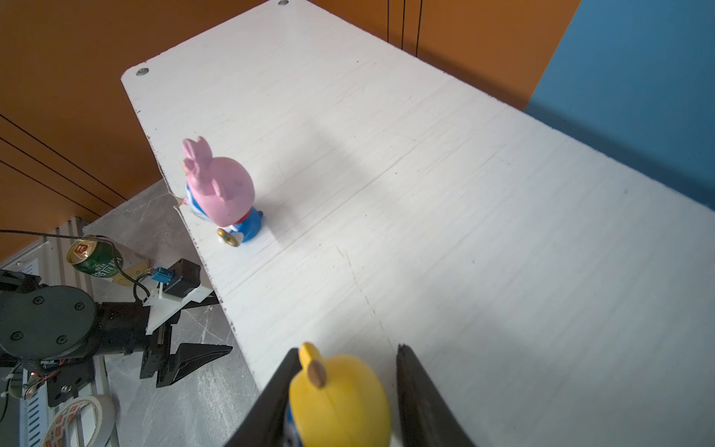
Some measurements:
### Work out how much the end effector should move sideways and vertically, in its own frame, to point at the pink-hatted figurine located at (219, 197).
5.3 centimetres left, 5.0 centimetres up

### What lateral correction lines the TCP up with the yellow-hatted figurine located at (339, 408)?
0.3 centimetres left

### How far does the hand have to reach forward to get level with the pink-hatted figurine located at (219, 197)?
~3.0 centimetres

